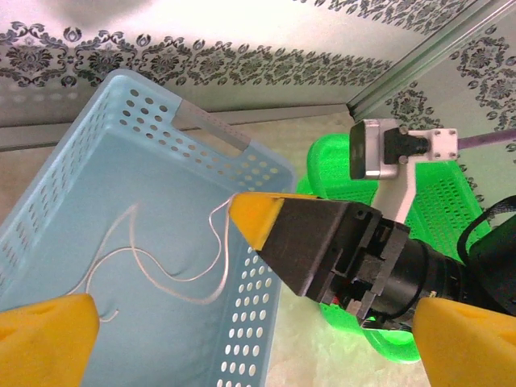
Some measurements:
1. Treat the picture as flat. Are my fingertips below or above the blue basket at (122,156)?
Below.
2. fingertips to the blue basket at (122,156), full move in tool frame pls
14.1 cm left, 3.8 cm down, 25.0 cm forward.
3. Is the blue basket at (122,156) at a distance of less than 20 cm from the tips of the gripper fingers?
No.
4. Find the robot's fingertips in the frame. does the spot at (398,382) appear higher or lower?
Lower.
